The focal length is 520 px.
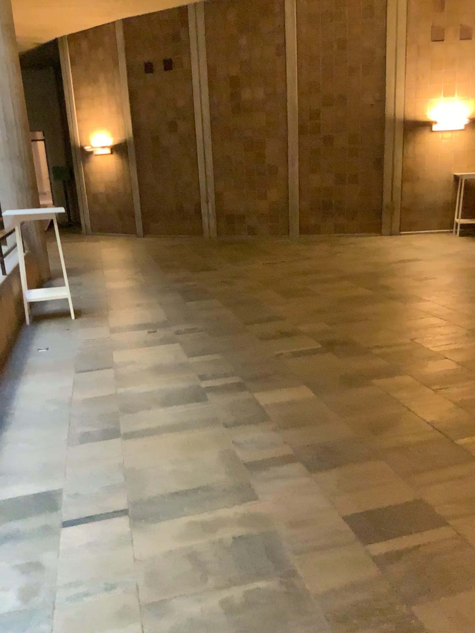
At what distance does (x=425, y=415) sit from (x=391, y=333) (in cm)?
153

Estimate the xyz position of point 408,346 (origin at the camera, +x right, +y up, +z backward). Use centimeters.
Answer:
(143, -30, -436)

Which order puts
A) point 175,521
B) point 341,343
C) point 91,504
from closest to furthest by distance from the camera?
point 175,521 < point 91,504 < point 341,343

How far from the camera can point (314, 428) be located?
123 inches

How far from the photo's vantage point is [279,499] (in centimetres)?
245

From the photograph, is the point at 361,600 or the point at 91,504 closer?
the point at 361,600

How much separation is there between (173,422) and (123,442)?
13.6 inches

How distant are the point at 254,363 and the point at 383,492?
1837 millimetres

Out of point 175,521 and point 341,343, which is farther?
point 341,343

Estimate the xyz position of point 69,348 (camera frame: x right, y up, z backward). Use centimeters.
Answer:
(-150, -35, -472)

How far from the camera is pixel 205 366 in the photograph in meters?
4.18

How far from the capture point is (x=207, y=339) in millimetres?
4797

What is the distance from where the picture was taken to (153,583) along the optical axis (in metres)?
2.00

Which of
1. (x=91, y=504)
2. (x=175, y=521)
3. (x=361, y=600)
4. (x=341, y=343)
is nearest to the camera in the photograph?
(x=361, y=600)

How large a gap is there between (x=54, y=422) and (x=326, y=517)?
6.14ft

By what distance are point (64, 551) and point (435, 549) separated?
1.52 meters

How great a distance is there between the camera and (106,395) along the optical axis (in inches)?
146

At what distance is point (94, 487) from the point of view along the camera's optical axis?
2.62m

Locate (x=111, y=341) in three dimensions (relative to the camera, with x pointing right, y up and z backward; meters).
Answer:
(-1.16, -0.29, -4.86)

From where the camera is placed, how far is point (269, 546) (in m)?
2.15

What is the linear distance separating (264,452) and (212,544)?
76 cm

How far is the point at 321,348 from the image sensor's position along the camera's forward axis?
4.41 meters
